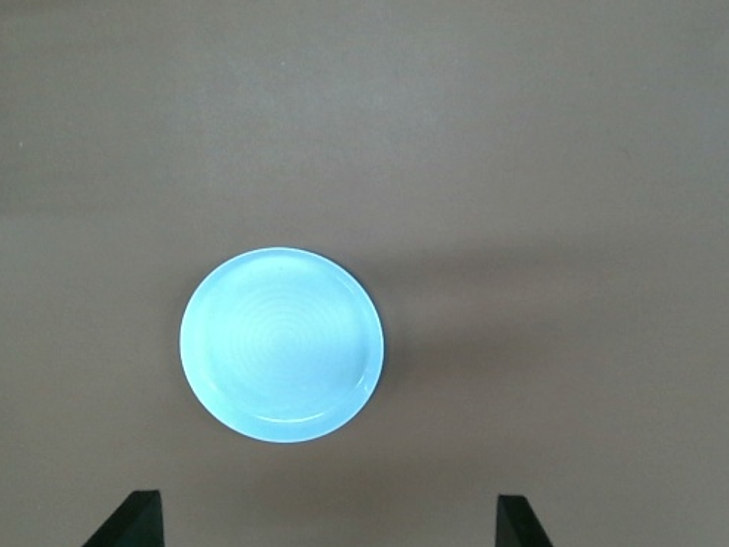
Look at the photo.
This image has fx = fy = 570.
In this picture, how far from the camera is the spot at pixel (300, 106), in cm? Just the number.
50.0
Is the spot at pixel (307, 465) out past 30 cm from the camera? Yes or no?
Yes.
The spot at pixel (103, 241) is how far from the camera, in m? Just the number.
0.520
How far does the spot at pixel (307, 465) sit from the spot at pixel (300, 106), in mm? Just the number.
340
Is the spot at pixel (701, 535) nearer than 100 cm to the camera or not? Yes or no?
Yes.
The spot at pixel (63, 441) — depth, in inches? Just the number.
21.8
